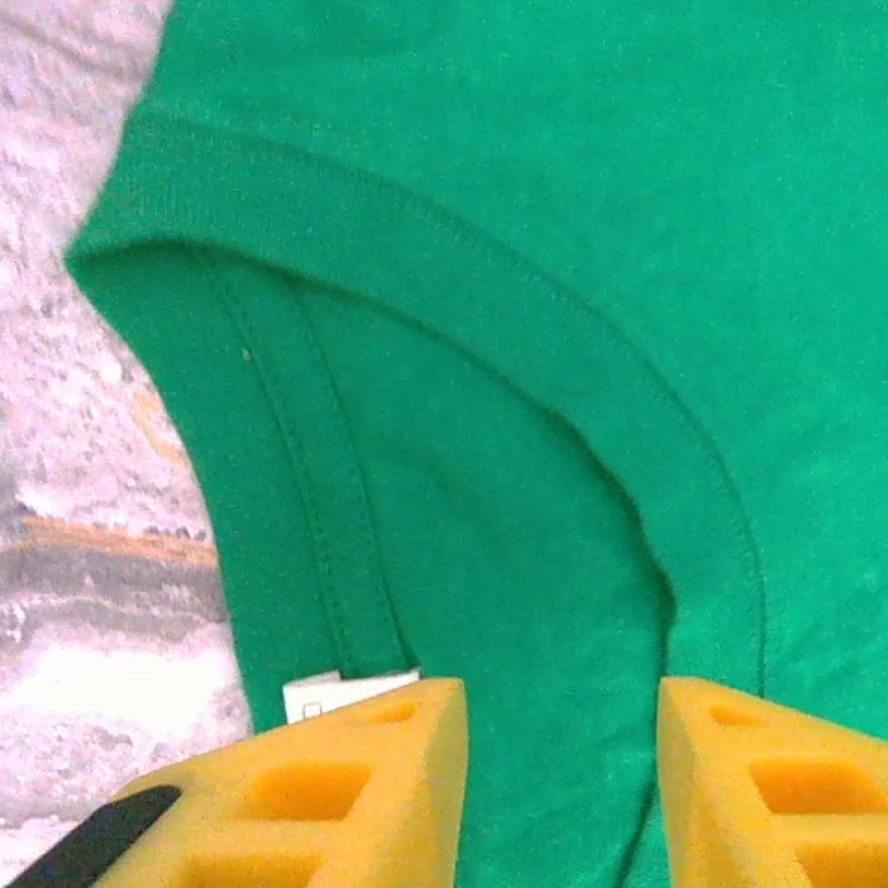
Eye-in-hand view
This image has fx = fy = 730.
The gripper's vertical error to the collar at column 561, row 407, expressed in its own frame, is 21 mm up.
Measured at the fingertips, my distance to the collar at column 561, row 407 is 58 mm.
